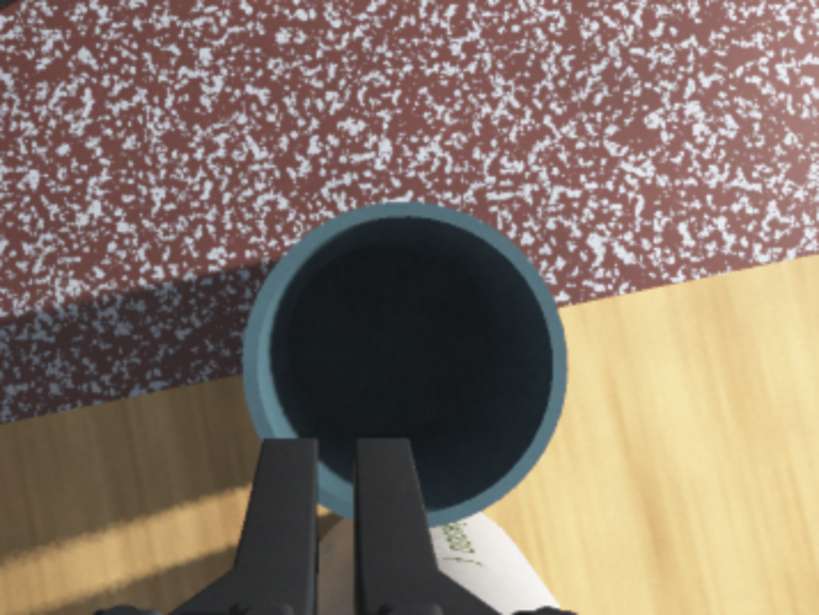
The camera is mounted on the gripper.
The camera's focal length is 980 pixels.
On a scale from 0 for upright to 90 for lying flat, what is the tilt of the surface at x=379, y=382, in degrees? Roughly 90 deg.
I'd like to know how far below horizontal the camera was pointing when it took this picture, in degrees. Roughly 86 deg.
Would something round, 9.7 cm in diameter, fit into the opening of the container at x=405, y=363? No.
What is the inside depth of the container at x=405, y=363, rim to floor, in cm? Roughly 8.9 cm.
